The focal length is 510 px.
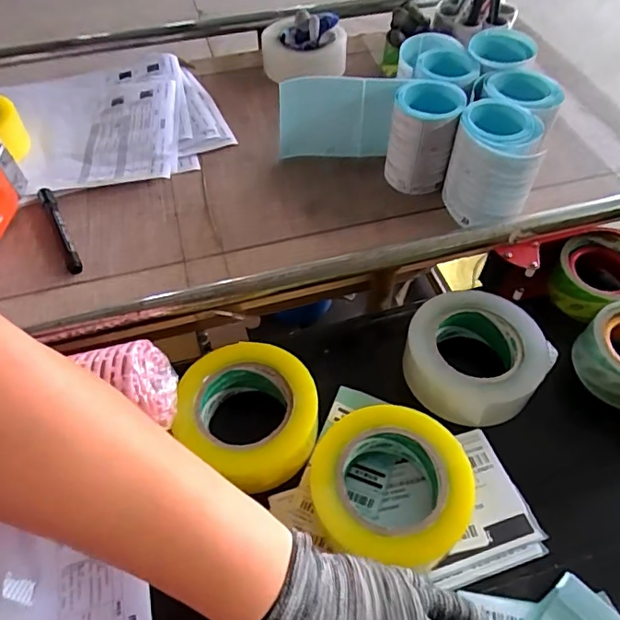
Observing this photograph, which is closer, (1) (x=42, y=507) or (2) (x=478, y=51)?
(1) (x=42, y=507)

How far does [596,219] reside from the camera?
0.553m

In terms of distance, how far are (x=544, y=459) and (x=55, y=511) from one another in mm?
410

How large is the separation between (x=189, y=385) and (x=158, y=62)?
0.534 m

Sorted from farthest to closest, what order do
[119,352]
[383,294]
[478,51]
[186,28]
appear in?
[186,28], [478,51], [383,294], [119,352]

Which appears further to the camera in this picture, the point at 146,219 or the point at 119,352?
the point at 146,219

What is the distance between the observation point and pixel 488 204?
0.548 meters

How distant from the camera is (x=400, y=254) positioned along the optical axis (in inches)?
20.09

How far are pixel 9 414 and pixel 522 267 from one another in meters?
0.474

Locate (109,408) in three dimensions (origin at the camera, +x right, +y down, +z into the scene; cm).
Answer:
(-10.7, 5.3, 27.2)

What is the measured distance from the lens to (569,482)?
450 mm

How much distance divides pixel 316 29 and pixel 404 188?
298mm

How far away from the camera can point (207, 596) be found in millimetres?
278

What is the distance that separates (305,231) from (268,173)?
0.376 feet

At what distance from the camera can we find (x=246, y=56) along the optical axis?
79.6 cm

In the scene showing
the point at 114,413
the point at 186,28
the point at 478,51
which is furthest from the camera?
the point at 186,28

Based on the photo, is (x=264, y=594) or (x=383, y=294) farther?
(x=383, y=294)

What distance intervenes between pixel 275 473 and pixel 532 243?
351mm

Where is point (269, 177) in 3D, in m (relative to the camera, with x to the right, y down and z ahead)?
(-0.051, -0.166, 0.638)

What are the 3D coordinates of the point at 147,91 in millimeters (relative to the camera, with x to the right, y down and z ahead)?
(-229, -308, 719)

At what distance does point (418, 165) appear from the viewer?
580 mm

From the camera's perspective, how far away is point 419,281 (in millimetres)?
617

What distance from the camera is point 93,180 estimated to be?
0.627m
